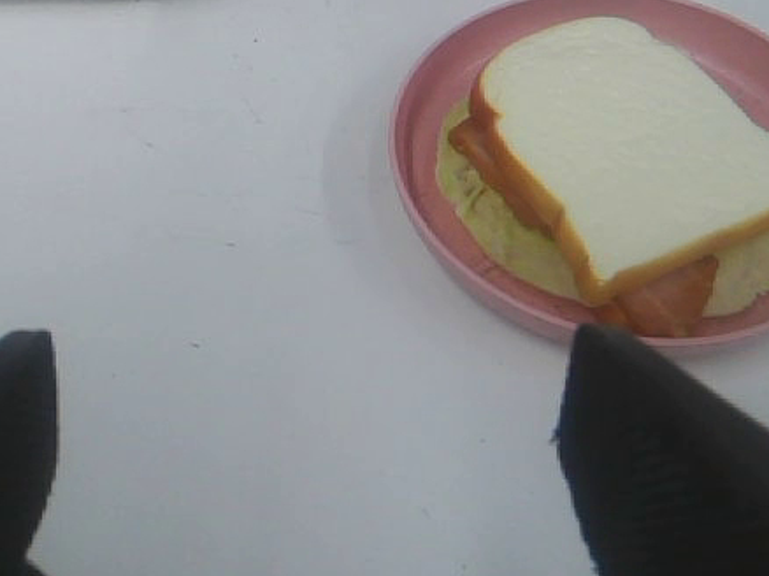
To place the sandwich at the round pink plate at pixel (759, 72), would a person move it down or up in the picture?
up

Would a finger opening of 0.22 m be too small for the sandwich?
no

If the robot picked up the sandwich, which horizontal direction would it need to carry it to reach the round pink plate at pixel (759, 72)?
right

